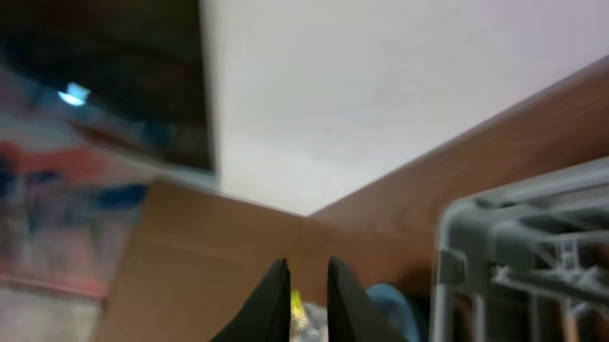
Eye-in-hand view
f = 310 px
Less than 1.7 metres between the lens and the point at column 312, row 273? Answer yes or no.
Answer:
yes
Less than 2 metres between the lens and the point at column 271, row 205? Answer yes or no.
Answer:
yes
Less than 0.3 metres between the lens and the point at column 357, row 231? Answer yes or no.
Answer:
no
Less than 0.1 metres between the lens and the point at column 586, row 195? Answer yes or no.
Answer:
no
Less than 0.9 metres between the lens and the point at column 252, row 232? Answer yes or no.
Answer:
no
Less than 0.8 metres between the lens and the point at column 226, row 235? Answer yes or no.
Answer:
no
